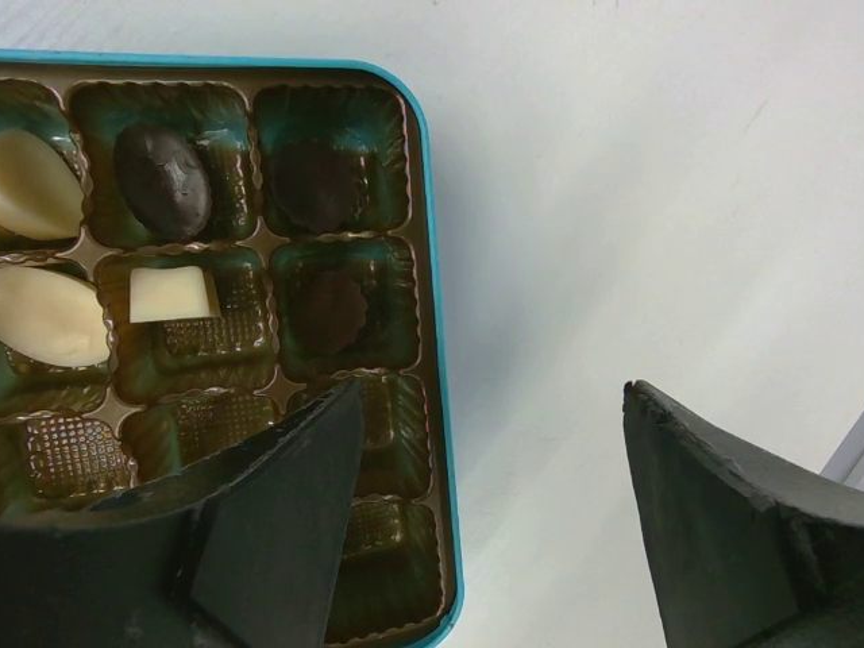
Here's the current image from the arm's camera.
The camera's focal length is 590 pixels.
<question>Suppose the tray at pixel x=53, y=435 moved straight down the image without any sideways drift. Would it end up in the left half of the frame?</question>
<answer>Yes</answer>
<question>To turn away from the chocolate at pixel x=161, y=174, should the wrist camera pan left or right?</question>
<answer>Right</answer>
